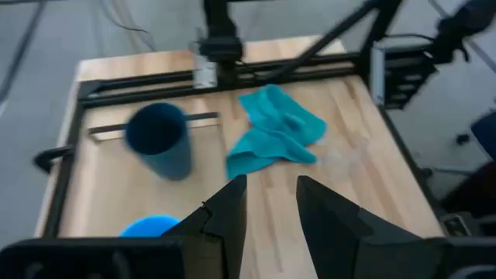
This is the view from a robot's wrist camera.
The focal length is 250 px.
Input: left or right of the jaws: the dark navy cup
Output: Left.
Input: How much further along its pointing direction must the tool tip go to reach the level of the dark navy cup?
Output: 25.7 cm.
